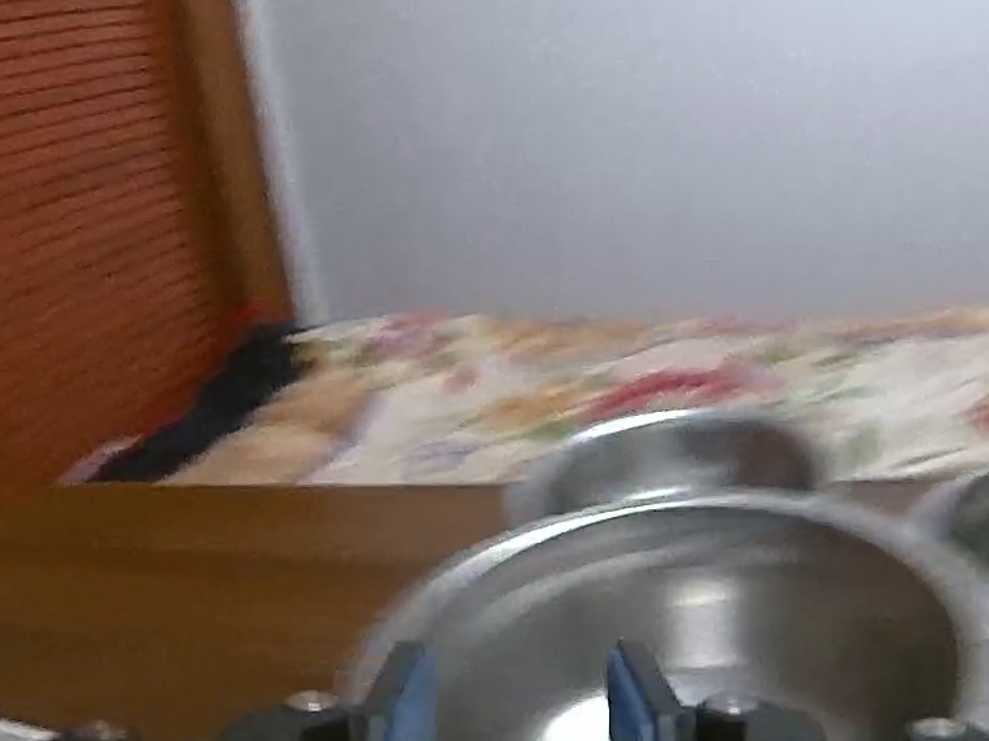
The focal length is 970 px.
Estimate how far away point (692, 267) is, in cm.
213.5
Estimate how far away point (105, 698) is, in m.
0.352
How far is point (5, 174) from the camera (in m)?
1.025
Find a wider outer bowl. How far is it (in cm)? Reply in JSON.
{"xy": [812, 604], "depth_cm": 27.5}
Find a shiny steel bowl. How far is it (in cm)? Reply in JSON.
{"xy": [682, 451], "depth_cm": 41.5}
